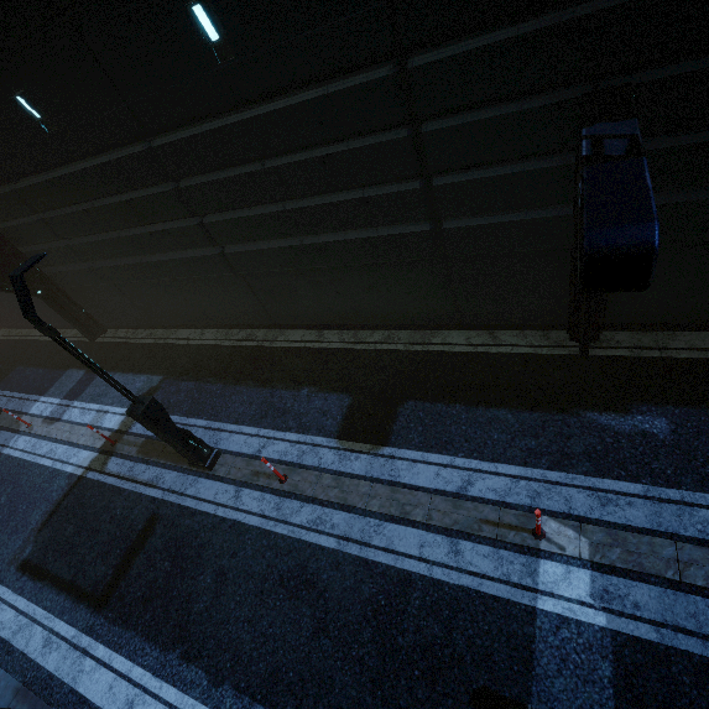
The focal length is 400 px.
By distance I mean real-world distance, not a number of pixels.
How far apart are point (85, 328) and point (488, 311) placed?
15.8 m

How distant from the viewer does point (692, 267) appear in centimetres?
710

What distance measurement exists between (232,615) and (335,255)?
25.4ft

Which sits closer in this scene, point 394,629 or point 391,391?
point 394,629

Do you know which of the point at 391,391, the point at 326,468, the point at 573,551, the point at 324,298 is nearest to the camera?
the point at 573,551

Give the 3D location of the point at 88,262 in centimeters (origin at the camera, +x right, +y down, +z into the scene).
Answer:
(-909, -313, 1382)

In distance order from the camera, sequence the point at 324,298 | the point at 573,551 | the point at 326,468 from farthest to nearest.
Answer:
the point at 324,298, the point at 326,468, the point at 573,551

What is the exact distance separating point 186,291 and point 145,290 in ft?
6.29

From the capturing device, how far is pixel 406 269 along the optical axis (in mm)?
9377

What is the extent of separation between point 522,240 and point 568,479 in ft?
14.8

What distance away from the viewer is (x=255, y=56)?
6909mm

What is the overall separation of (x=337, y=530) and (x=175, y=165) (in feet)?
28.4

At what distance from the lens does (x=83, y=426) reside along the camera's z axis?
13.0 meters

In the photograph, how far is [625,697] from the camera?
4.95 meters

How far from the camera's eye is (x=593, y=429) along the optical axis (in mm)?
7295

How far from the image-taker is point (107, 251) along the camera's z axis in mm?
12606

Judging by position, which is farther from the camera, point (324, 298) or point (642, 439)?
point (324, 298)

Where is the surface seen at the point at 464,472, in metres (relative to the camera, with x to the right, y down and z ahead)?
(2.14, 2.28, 7.62)

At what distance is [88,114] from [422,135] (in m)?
7.66

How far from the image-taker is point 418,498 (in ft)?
24.9

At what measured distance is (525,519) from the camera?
21.9ft

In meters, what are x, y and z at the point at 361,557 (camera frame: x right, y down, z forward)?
(0.14, 3.72, 7.24)

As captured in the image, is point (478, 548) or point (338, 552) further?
point (338, 552)
